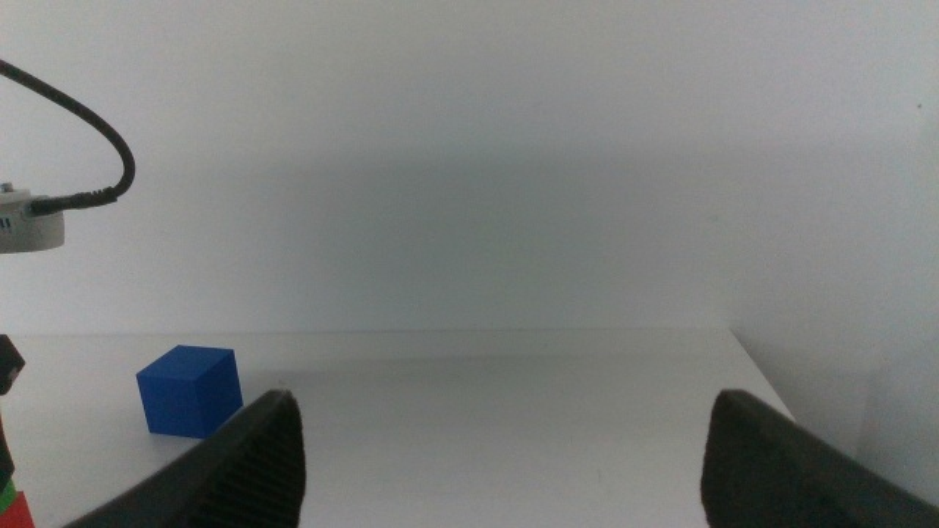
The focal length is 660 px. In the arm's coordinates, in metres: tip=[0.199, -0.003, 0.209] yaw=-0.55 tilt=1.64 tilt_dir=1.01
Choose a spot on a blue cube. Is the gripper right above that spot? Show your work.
Blue cube: pixel (190, 389)
Where the gripper would land: below the image
Error right in the image ~ -0.215 m
Error up in the image ~ 0.333 m
Image right, in the arm's axes = (cos(yaw), sin(yaw)) = (cos(-0.55), sin(-0.55)) = (0.853, -0.523)
Image up, in the arm's axes = (-sin(yaw), cos(yaw)) = (0.523, 0.853)
Move = error right * image right + error up * image up = -0.215 * (0.853, -0.523) + 0.333 * (0.523, 0.853) = (-0.009, 0.396) m
New position = tip + move = (0.199, -0.003) + (-0.009, 0.396) = (0.190, 0.393) m
Length of the move = sqrt((-0.009)**2 + 0.396**2) = 0.396 m
Lined up (within 0.02 m)? 0.396 >= 0.02, so no
